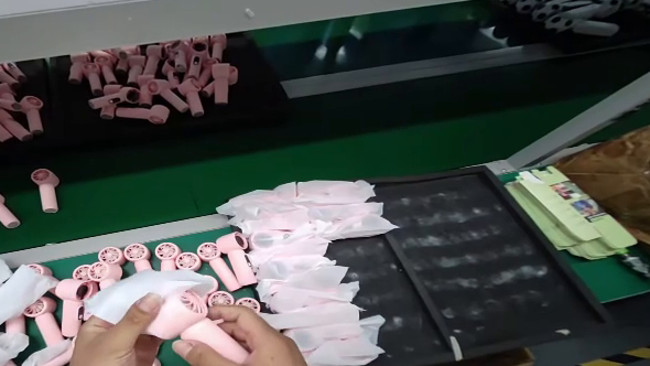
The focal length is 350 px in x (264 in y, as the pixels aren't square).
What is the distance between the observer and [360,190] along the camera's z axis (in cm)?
72.6

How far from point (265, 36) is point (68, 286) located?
3.216 ft

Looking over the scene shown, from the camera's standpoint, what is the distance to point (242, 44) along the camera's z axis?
0.980m

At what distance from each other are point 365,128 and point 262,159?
284 millimetres

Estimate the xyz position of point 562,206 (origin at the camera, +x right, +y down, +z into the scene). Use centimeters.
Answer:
(42.6, 6.9, 82.9)

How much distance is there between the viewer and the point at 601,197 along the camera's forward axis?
35.04 inches

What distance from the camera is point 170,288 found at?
0.250 meters

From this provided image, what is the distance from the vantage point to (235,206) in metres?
0.621

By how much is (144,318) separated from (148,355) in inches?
2.89

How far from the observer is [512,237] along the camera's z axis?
0.805 m

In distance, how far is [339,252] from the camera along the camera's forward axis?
67.6 centimetres

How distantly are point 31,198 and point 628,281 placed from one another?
1154 mm

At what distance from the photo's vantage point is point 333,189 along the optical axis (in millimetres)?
703

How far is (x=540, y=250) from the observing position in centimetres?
80.8

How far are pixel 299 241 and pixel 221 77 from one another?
1.775 feet

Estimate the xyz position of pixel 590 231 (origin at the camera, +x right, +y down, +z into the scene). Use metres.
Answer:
(0.456, 0.126, 0.800)

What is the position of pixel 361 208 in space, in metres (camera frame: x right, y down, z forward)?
(0.063, 0.066, 0.695)
